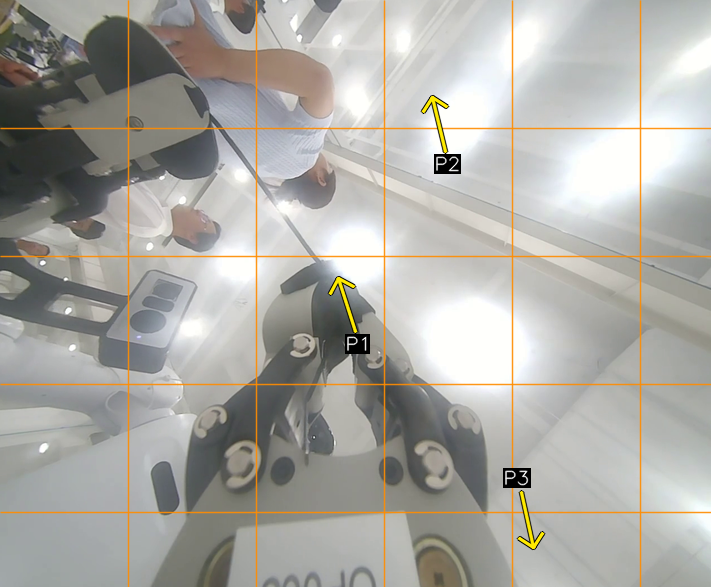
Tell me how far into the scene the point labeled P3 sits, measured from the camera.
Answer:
~3.80 m.
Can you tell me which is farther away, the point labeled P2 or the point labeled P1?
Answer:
The point labeled P2.
